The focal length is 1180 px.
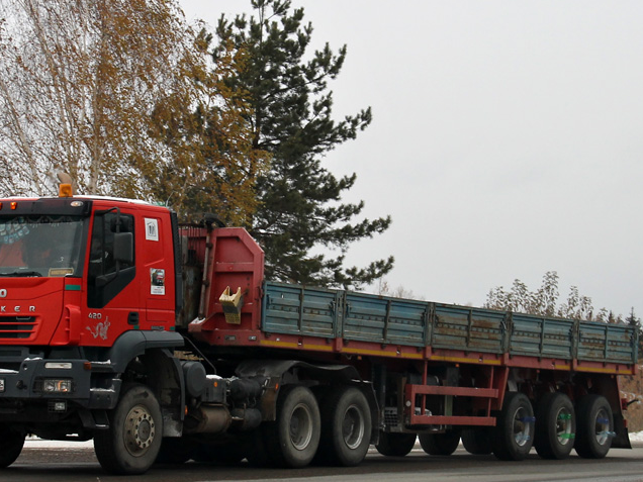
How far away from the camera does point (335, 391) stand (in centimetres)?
1683

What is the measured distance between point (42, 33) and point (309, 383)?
1790 cm

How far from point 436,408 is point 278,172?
1917 cm

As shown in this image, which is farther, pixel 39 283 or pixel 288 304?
pixel 288 304

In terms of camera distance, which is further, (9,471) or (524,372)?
(524,372)

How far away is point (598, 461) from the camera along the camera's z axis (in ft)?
70.2

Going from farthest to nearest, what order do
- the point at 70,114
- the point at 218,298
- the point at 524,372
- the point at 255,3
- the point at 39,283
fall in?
the point at 255,3
the point at 70,114
the point at 524,372
the point at 218,298
the point at 39,283

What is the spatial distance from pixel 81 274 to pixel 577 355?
11525mm

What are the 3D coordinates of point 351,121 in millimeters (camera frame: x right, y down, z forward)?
(967, -3899, 38621)

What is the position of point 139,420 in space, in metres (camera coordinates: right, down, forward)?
(-2.11, 2.08, 13.46)

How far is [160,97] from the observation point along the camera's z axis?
3059cm

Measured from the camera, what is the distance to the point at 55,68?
30192mm

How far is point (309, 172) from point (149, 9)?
888 centimetres

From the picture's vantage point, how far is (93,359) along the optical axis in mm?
12954

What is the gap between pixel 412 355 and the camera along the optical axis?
17980 millimetres

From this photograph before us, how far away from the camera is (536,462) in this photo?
2042 centimetres

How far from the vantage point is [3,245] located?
13.2 m

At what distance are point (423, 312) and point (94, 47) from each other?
50.7 ft

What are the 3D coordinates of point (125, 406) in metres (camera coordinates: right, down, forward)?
(-2.22, 1.88, 13.23)

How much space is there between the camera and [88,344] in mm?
12815

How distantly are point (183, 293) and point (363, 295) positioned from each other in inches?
120

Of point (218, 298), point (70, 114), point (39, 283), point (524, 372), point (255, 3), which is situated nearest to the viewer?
point (39, 283)

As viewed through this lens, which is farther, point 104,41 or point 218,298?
point 104,41
